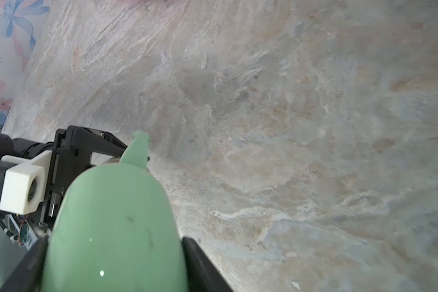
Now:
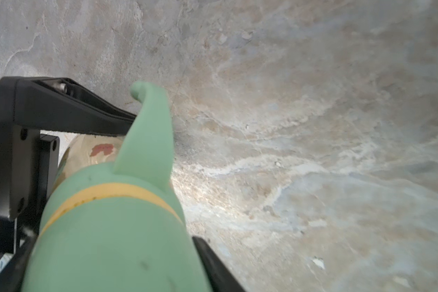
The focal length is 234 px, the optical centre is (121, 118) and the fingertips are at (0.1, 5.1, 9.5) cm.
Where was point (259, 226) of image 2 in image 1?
[256, 256]
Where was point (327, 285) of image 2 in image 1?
out of view
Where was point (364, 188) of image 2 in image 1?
[313, 230]
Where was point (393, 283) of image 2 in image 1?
out of view
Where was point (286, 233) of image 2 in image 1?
[273, 261]
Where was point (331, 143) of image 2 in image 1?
[291, 201]
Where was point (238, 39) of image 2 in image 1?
[237, 140]
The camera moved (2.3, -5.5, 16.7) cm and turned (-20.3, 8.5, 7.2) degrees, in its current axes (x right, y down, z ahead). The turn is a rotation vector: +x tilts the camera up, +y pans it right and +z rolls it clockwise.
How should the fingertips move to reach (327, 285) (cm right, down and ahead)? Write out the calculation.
Match in image 1: out of view, so can't triangulate
Depth by eye ≈ 17.7 cm
Right of the camera ≈ 15.7 cm
Down from the camera ≈ 11.8 cm
Offset = (right, down, depth) - fingertips = (15.7, 11.8, 17.7) - (0.1, 5.1, 9.5) = (15.6, 6.7, 8.2) cm
Would closing now pinch that exact spot? no
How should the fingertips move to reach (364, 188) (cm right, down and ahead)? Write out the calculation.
Match in image 1: (313, 230)
Lens distortion: small
With the camera's turn undone = (313, 230) rotated by (20.3, -8.5, -7.2) degrees = (255, 116)
Shift in x = 255 - 364 = -109 px
Pixels from centre = 255 - 121 = 134 px
Depth = (focal length · move right - pixels from centre · move ahead) / shift = (234 · 2.3 - 134 · 16.7) / (-109) = (538.2 - 2237.8) / (-109) = -1699.6 / (-109) = 15.6 cm
Right of the camera ≈ 16.3 cm
Down from the camera ≈ 4.4 cm
Offset = (right, down, depth) - fingertips = (16.3, 4.4, 15.6) - (0.1, 5.1, 9.5) = (16.2, -0.7, 6.1) cm
Would closing now pinch that exact spot? no
